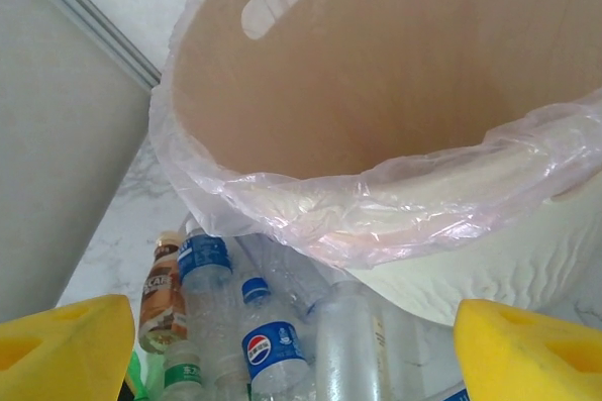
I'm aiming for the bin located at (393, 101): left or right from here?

Right

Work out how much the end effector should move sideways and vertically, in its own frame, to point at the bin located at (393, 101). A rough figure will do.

Right: 0.10 metres and down: 0.04 metres

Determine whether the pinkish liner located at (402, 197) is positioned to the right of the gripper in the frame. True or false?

True

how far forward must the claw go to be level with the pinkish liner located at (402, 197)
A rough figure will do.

0.04 metres

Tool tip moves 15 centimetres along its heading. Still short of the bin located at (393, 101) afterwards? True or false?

True

